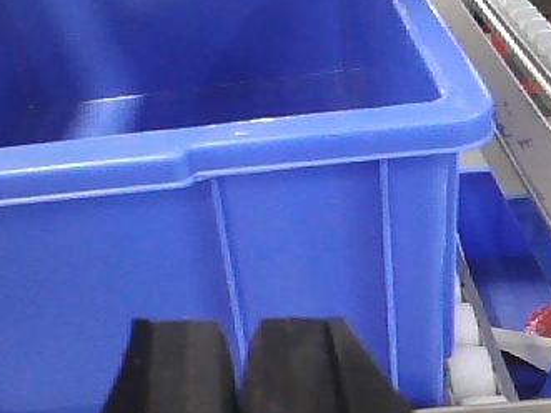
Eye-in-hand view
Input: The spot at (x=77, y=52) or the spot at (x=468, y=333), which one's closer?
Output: the spot at (x=468, y=333)
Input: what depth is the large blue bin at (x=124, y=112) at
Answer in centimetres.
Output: about 75.9 centimetres
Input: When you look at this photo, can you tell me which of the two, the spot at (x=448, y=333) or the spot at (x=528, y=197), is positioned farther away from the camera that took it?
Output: the spot at (x=528, y=197)
